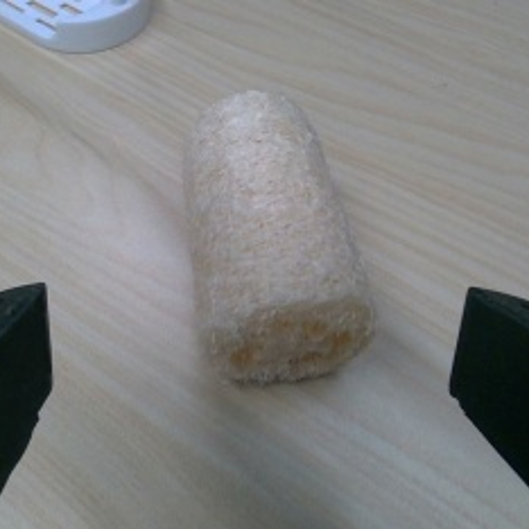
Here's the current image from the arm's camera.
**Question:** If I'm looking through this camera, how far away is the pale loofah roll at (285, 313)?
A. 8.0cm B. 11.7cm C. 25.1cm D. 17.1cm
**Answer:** B

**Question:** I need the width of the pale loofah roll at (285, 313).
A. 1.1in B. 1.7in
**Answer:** B

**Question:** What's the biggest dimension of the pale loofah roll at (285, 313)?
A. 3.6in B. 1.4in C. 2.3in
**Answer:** A

